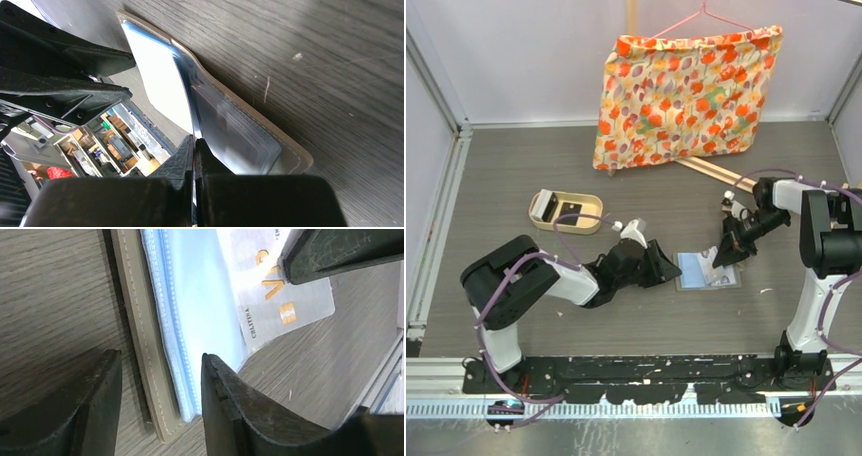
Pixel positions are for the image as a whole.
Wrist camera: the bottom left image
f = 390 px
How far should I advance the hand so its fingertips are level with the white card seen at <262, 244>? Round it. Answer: 7 cm.
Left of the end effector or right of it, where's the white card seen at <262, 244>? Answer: Right.
